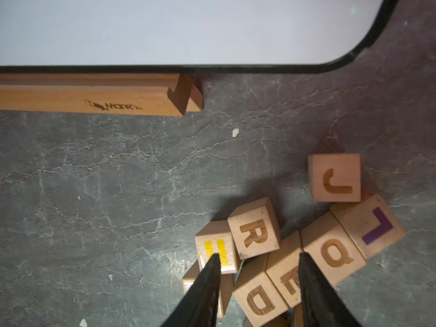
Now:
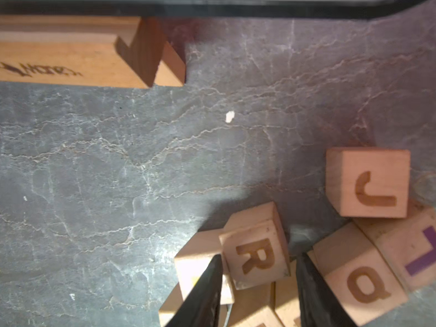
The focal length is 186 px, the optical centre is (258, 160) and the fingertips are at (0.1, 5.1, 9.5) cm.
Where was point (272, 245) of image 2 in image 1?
[265, 224]
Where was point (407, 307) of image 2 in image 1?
[378, 281]
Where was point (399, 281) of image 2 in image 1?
[358, 249]
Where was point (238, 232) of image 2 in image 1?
[241, 215]
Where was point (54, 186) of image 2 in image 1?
[101, 187]
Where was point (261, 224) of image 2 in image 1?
[257, 208]
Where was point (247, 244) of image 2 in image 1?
[247, 224]
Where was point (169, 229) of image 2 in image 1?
[189, 219]
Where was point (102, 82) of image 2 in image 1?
[152, 113]
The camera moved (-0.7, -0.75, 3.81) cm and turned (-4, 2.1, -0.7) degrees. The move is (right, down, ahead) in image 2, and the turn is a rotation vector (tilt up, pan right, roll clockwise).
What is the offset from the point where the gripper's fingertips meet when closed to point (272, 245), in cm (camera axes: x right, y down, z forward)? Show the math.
In image 1: (265, 224)
Lens distortion: small
Without the rotation = (265, 224) rotated by (4, -2.1, 0.7) degrees = (257, 210)
Disparity in y = 210 - 245 = -35 px
Pixels from centre = 210 - 160 = 50 px
Depth = (focal length · move down - pixels from centre · move ahead) / disparity = (186 · (-0.75) - 50 · 3.81) / (-35) = (-139.5 - 190.5) / (-35) = -330 / (-35) = 9.4 cm
Right of the camera ≈ 0.7 cm
Down from the camera ≈ 4.0 cm
Offset = (right, down, depth) - fingertips = (0.7, 4.0, 9.4) - (0.1, 5.1, 9.5) = (0.6, -1.1, -0.1) cm
If I closed now, would that point be between the fingertips? yes
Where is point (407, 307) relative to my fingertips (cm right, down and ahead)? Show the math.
In image 1: (378, 281)
Lens distortion: small
Without the rotation = (378, 281) rotated by (4, -2.1, 0.7) degrees = (363, 262)
Disparity in y = 262 - 307 = -45 px
Pixels from centre = 262 - 160 = 102 px
Depth = (focal length · move down - pixels from centre · move ahead) / disparity = (186 · (-0.75) - 102 · 3.81) / (-45) = (-139.5 - 388.62) / (-45) = -528.12 / (-45) = 11.7 cm
Right of the camera ≈ 9.4 cm
Down from the camera ≈ 8.6 cm
Offset = (right, down, depth) - fingertips = (9.4, 8.6, 11.7) - (0.1, 5.1, 9.5) = (9.3, 3.5, 2.2) cm
If I closed now, would that point be between the fingertips? no
